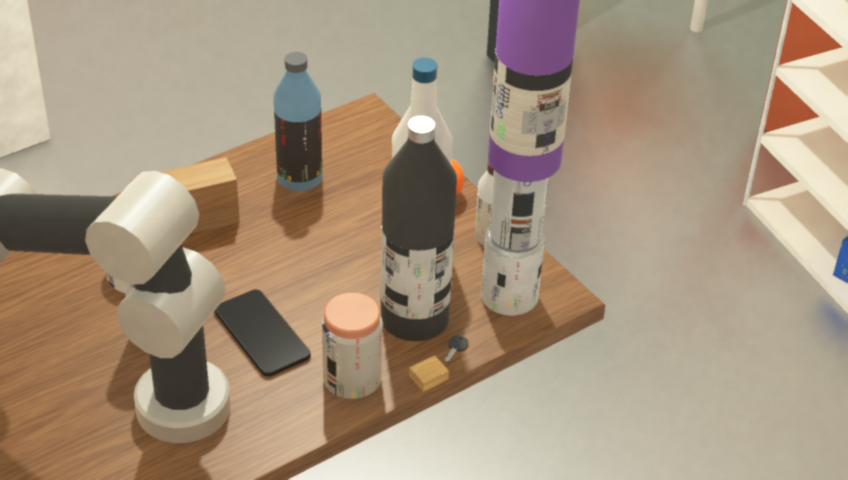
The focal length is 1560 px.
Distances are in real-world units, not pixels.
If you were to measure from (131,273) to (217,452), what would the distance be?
0.888 ft

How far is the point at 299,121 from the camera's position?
2.089 m

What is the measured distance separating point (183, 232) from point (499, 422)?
1160 millimetres

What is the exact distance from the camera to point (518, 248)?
1.923 metres

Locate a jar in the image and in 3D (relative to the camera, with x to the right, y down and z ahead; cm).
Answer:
[352,345], at (-8.3, 12.3, 182.0)

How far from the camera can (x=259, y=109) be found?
3.363 m

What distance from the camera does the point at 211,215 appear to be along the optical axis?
2.092 metres

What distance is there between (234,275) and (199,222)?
0.330ft

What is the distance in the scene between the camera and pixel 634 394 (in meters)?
2.785

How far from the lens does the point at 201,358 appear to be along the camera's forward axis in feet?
5.870

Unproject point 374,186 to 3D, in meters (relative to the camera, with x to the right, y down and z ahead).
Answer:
(-0.069, -0.075, 2.182)

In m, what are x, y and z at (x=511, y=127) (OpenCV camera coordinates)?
(0.100, -0.129, 1.791)

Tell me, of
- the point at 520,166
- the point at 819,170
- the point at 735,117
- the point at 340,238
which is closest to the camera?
the point at 520,166

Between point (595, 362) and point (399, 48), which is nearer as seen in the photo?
point (595, 362)

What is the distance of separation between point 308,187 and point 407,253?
0.349 m

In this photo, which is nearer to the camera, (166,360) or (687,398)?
(166,360)

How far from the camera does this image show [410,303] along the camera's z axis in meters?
1.919

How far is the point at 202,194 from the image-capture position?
2.062 meters
